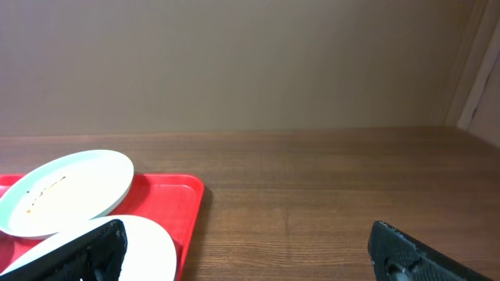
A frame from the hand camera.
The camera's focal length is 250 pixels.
Best lateral move for the gripper to clear the tray seen at (162, 199): right.
The horizontal direction the smeared plate seen at (70, 192) must move in the image to reach the tray seen at (162, 199) is right.
